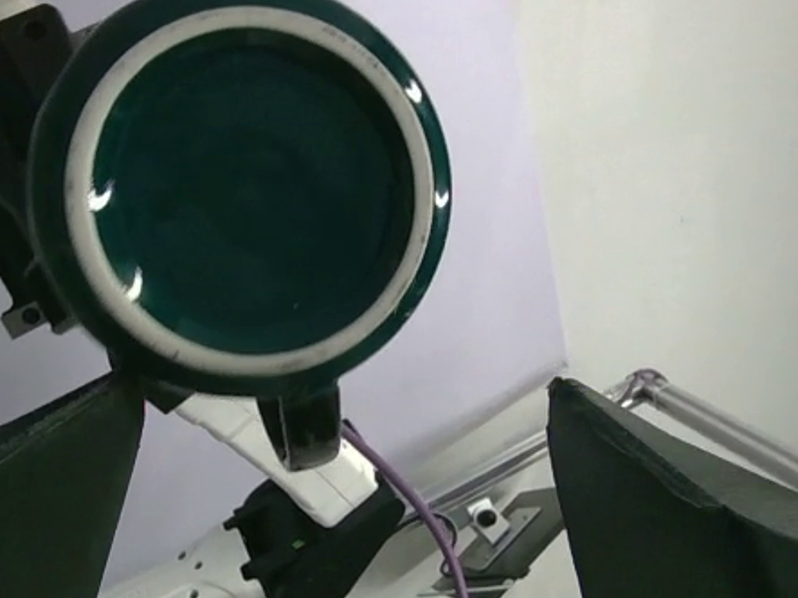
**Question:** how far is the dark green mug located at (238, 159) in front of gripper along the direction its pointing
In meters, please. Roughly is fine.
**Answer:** Around 0.03 m

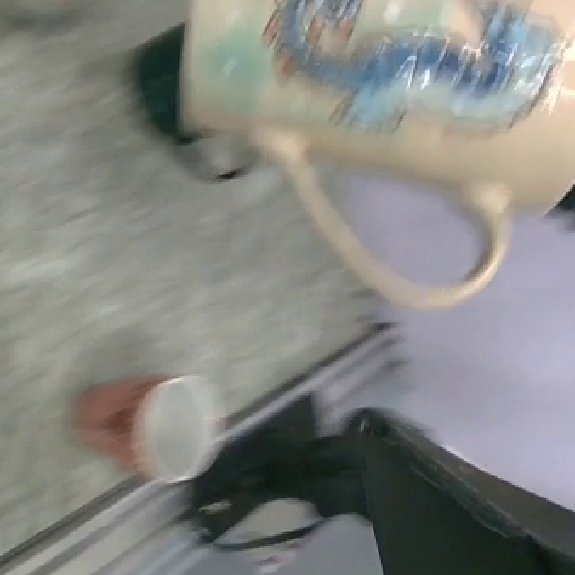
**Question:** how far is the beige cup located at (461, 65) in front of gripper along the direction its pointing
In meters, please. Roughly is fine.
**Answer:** Around 0.12 m

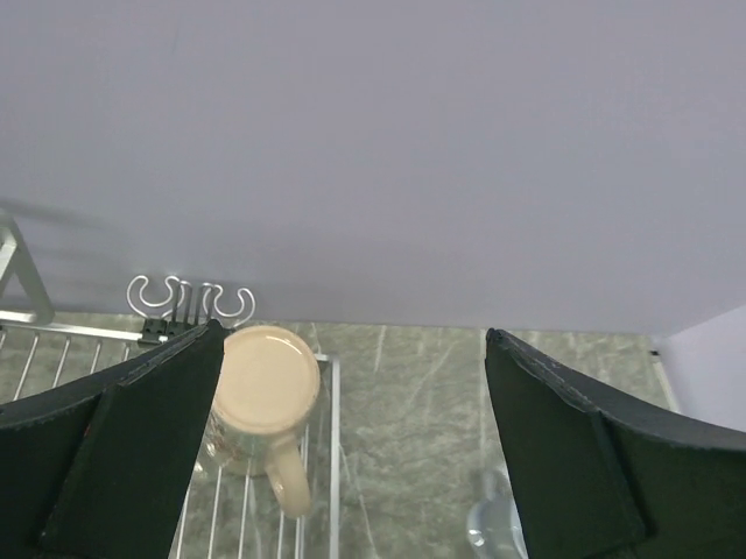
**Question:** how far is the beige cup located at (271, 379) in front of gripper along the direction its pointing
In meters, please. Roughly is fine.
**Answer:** Around 0.06 m

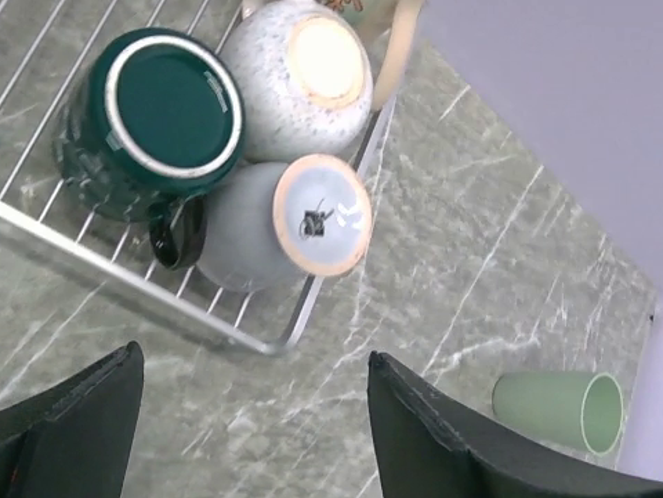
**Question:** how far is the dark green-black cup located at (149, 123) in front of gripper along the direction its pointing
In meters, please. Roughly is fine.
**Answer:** Around 0.14 m

